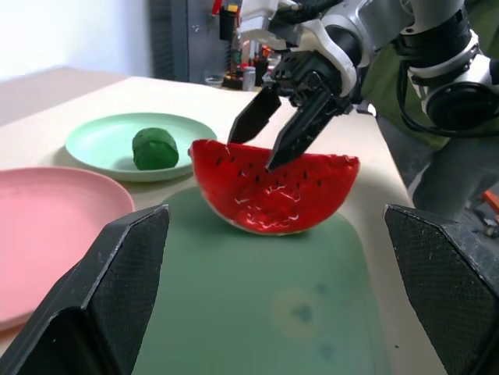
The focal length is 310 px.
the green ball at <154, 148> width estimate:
5 centimeters
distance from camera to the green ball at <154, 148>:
35 centimeters
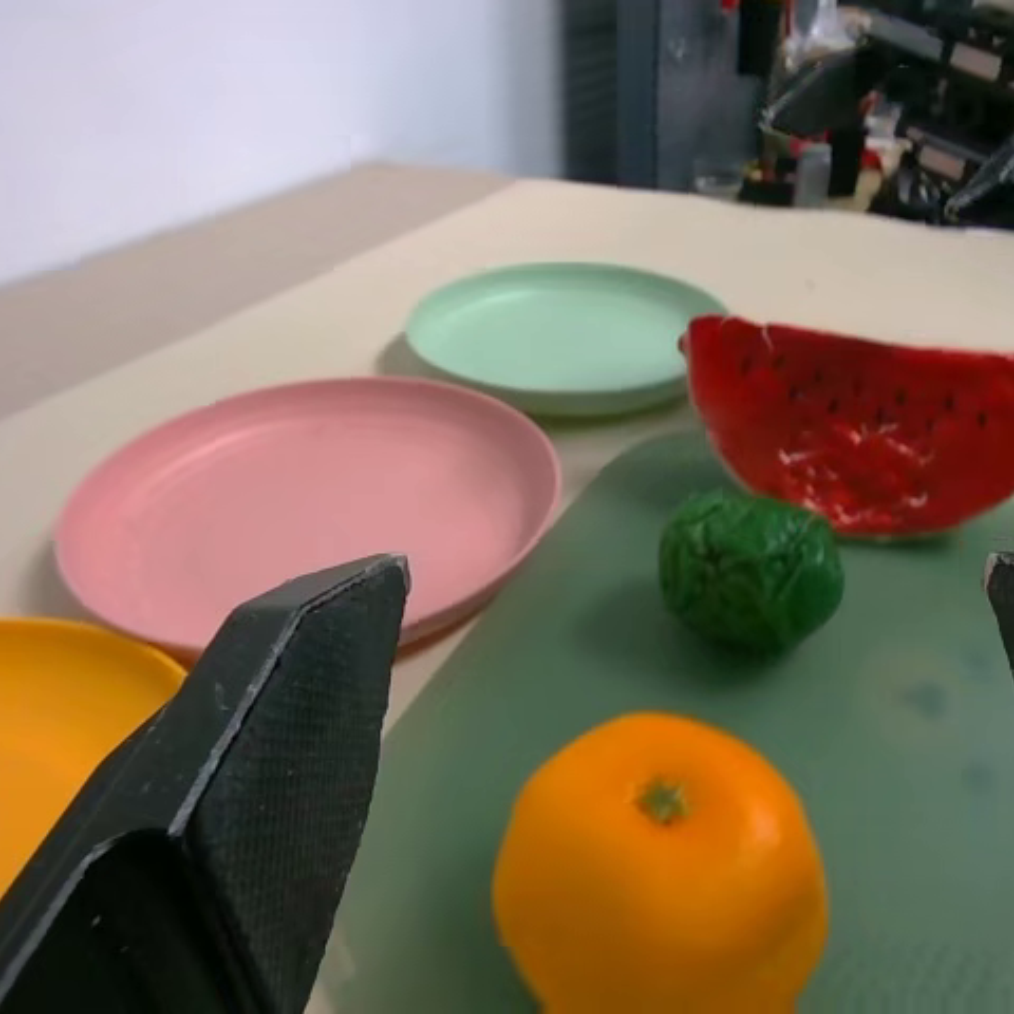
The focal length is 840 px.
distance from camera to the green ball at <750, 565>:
26 centimeters
